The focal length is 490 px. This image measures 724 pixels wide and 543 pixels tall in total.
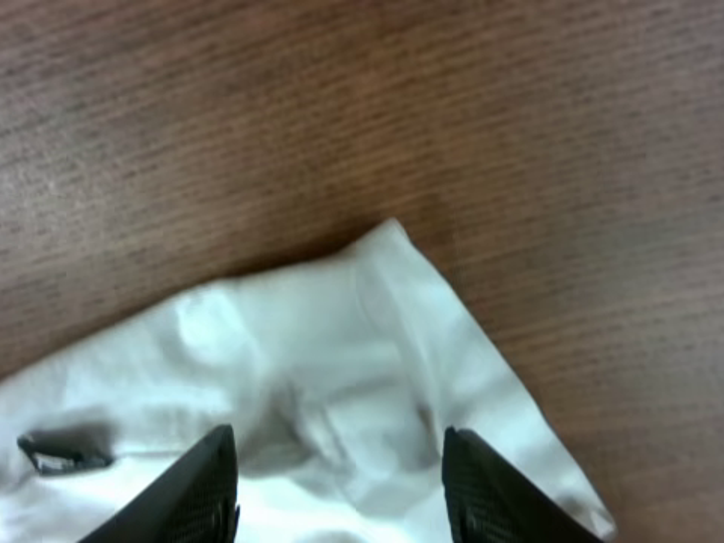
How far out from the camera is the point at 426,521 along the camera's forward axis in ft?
0.397

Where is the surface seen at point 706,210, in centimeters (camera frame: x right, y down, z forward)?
(6.9, -1.2, 9.8)

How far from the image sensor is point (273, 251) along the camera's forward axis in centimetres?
10.0

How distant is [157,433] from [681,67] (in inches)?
5.22

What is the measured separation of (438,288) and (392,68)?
4.4 cm

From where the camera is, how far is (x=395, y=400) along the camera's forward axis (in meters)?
0.110

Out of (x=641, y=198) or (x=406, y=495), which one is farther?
(x=406, y=495)

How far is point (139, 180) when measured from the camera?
9.4 centimetres

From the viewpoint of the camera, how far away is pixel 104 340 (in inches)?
4.19

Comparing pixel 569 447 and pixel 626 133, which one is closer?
pixel 626 133

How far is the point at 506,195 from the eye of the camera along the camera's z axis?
0.316ft

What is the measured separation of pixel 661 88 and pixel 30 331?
0.137 meters

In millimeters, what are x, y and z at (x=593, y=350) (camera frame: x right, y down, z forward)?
(51, 18, 109)

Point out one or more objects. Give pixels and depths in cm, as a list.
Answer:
- dark neck tag (61, 451): 11.6 cm
- T-shirt (392, 249): 9.9 cm

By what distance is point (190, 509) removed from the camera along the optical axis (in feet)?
0.215

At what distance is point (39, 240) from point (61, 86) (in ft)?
0.103

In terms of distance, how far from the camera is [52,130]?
3.55 inches
